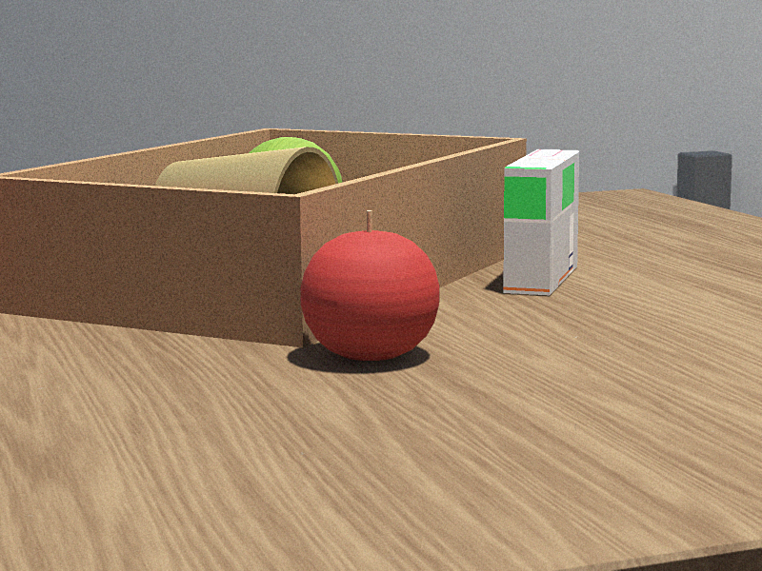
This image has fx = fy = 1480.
> Is the box seen at (x=540, y=221) more than 0.5m from where the picture was taken?
Yep.
> So which is further, pixel (x=201, y=155) or pixel (x=377, y=329)? Answer in a sentence.
Depth comparison of pixel (x=201, y=155) and pixel (x=377, y=329): the farther is pixel (x=201, y=155).
> How far from the camera would you say pixel (x=476, y=295) is? Answer in a sentence.
From where the picture was taken, pixel (x=476, y=295) is about 0.849m away.
> Tell me the distance from the viewpoint to pixel (x=400, y=212). Answer in a sentence.
Pixel (x=400, y=212) sits 0.816m from the camera.
> depth of pixel (x=251, y=16)
Answer in a sentence.
Seen from the camera, pixel (x=251, y=16) lies at a depth of 4.503m.
> Based on this photo, what's the distance between pixel (x=484, y=219) and the box seen at (x=540, y=221)? Answer in a sentence.
distance from pixel (x=484, y=219) to the box seen at (x=540, y=221) is roughly 0.091m
